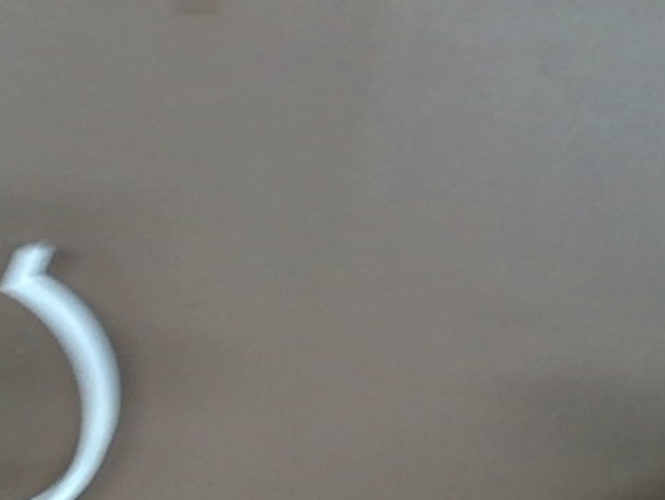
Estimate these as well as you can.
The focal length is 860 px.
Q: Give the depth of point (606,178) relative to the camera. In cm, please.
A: 49 cm.
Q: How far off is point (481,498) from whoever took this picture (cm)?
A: 52 cm.
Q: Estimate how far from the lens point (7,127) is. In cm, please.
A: 45 cm.
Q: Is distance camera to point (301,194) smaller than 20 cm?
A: No.
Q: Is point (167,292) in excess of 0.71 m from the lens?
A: No.
